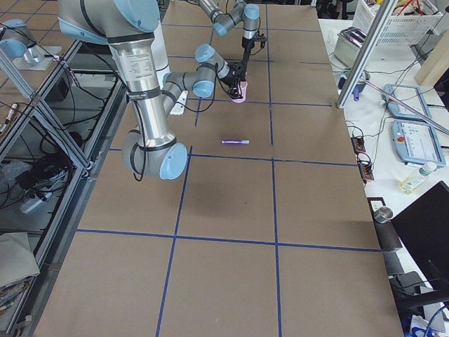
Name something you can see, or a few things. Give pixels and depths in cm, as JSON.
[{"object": "purple highlighter pen", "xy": [225, 141], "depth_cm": 129.0}, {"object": "black monitor", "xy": [424, 225], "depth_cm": 85.3}, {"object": "silver white toaster", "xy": [349, 41], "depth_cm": 173.8}, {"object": "purple handled pan", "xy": [360, 86], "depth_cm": 162.2}, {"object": "clear plastic bottle", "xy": [406, 186], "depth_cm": 123.0}, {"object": "orange terminal block", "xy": [365, 168], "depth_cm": 128.9}]
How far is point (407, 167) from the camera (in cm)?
133.7
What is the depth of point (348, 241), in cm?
101.1
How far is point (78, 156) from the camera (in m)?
2.033
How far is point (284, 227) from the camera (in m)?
1.045
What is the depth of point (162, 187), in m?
1.151
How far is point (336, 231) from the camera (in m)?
1.037
